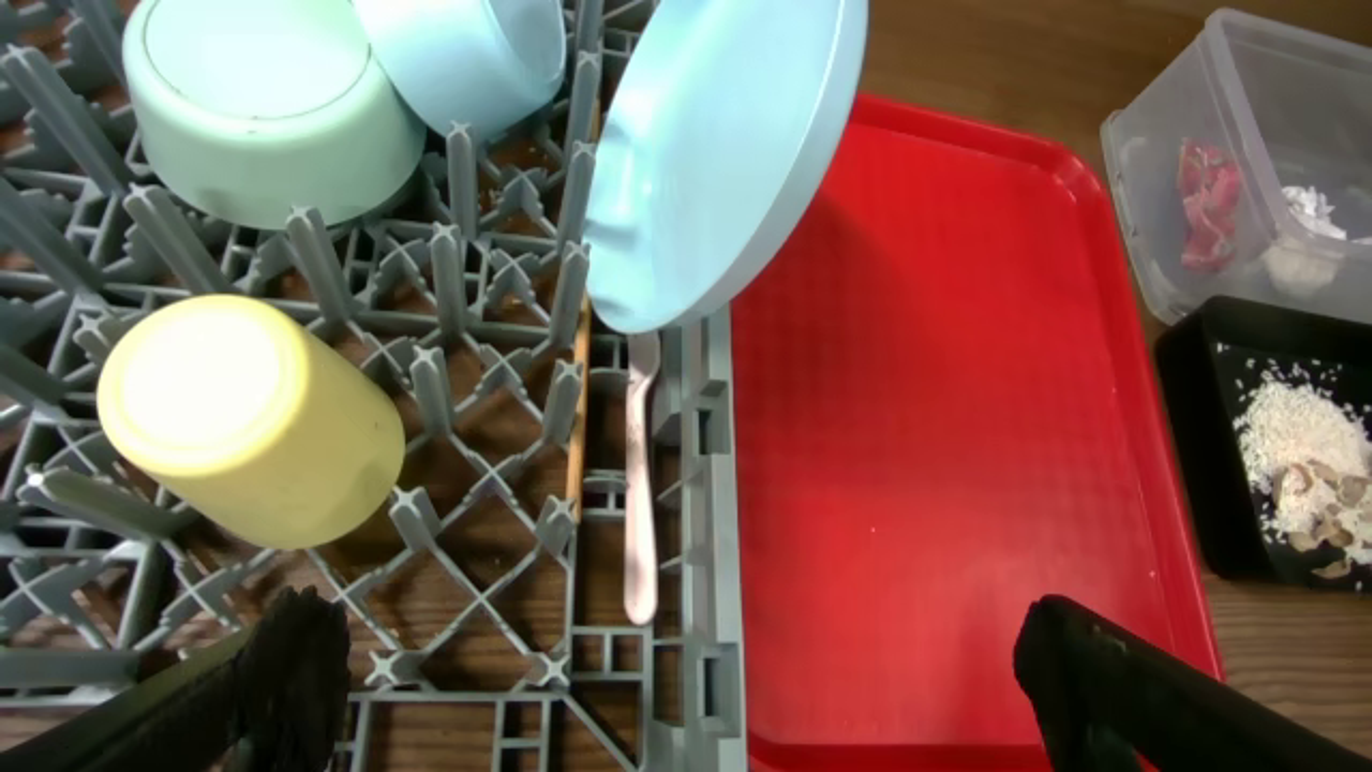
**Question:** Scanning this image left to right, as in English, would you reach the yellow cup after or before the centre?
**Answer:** before

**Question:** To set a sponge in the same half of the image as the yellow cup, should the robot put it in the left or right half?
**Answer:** left

